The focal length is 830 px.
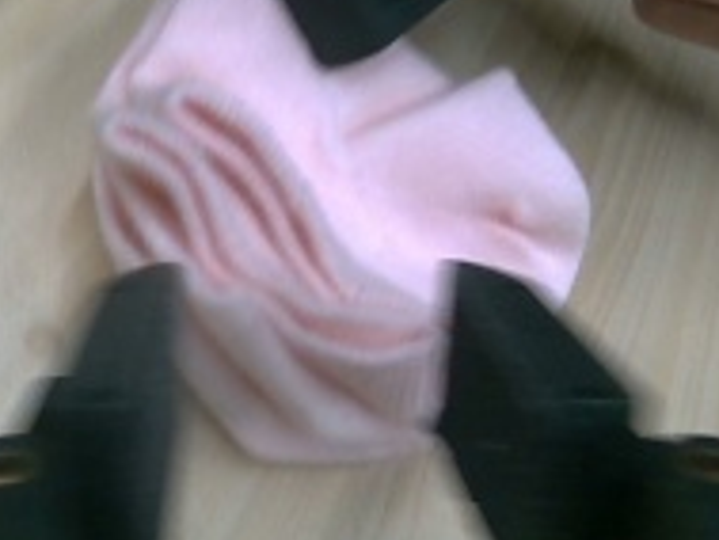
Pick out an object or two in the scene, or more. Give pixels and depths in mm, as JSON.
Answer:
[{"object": "pink cloth", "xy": [321, 260], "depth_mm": 132}]

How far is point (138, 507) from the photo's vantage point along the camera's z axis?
70 millimetres

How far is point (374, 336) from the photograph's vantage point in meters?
0.120

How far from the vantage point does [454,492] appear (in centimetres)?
15.4

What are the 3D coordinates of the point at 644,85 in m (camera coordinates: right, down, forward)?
(0.082, -0.054, 0.259)

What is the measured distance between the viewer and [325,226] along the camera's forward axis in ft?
0.434

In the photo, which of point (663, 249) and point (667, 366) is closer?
point (667, 366)

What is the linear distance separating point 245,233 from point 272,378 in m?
0.023

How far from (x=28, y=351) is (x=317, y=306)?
47 mm

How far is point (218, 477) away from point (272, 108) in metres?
0.062

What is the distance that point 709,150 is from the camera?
259mm

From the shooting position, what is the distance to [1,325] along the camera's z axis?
0.126 metres

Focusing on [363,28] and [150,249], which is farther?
[363,28]

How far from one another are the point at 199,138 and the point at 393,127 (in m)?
0.038

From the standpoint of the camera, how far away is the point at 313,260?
0.132 meters

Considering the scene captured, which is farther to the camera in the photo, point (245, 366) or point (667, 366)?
point (667, 366)

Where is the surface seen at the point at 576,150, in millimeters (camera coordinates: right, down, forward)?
(55, -31, 226)

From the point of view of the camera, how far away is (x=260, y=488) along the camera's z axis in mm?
135
